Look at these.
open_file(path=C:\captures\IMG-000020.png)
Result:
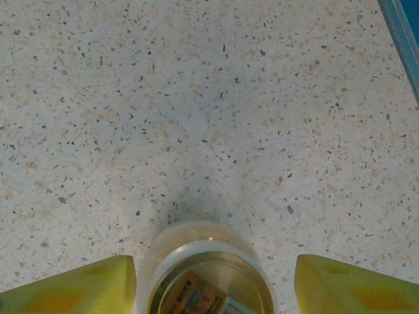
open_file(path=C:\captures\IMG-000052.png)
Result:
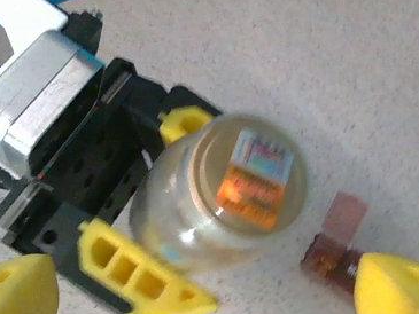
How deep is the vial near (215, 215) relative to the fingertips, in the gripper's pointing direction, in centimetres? 3.2
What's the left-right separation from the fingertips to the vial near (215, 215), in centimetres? 0.3 right
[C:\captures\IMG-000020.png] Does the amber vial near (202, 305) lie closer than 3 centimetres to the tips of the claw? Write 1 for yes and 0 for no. 1
